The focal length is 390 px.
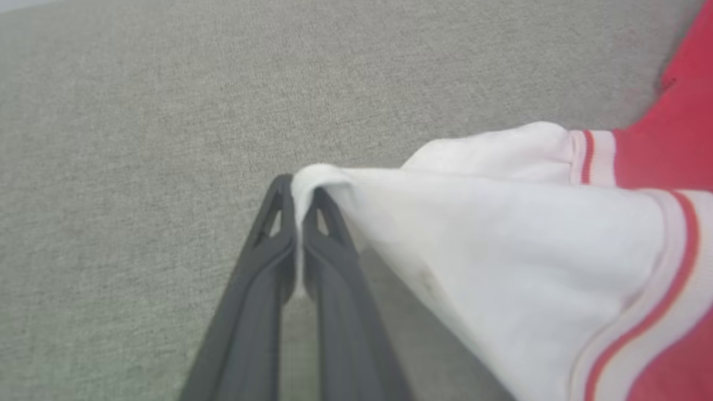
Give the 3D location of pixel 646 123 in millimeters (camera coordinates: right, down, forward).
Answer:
(135, -36, 188)

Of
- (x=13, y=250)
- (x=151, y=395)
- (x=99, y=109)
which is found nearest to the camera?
(x=151, y=395)

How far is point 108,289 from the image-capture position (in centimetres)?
13.9

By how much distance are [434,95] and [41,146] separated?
0.203 meters

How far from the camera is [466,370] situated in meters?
0.134

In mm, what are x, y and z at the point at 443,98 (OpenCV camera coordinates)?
(44, -52, 198)

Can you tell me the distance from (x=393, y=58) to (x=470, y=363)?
156 mm

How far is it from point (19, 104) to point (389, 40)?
22.0 cm

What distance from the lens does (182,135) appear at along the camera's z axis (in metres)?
0.181

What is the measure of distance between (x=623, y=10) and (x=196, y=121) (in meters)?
0.274

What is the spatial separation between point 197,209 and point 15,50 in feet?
0.712

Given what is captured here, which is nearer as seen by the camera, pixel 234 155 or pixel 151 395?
pixel 151 395

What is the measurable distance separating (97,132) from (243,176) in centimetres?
8.6

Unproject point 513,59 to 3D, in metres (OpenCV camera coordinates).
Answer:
(0.087, -0.078, 0.216)

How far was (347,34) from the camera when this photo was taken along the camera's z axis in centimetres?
23.0

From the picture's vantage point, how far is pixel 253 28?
237 millimetres

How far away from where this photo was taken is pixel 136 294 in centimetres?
13.9

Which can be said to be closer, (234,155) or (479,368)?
(479,368)

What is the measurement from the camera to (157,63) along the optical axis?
0.703 ft

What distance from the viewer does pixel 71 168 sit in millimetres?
168

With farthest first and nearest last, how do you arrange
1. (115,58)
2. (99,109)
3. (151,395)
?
(115,58), (99,109), (151,395)

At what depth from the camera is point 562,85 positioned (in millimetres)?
205

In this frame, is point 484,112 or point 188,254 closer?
point 188,254
